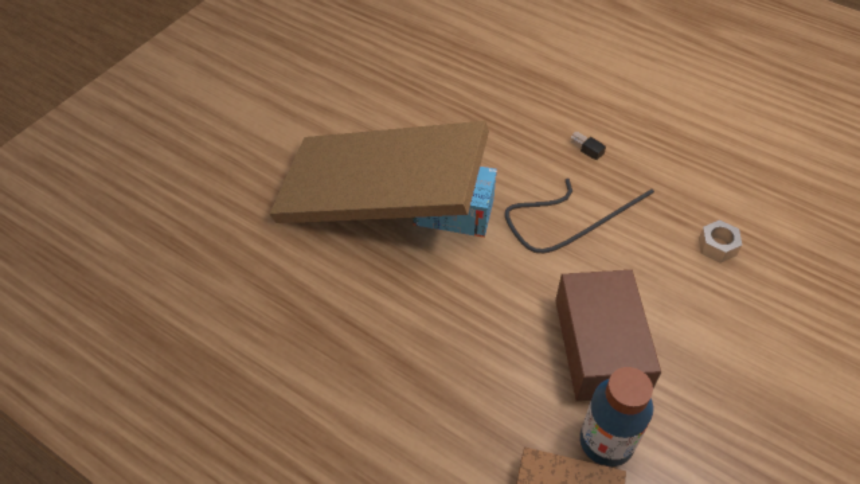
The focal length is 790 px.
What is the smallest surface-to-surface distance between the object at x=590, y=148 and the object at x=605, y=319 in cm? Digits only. 16.3
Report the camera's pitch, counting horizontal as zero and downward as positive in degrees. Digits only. 52
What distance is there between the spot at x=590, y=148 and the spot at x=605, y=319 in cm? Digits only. 22.1
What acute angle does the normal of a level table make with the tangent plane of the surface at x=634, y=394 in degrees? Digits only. 90
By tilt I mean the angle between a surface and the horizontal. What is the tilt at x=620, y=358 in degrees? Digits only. 0
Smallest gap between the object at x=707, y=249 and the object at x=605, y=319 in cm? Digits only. 9.1
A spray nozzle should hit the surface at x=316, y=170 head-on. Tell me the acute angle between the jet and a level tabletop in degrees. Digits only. 71
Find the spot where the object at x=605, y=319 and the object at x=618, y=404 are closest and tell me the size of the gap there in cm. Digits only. 1.2
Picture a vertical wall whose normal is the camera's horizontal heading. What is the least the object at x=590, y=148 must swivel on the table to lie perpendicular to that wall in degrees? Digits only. 47
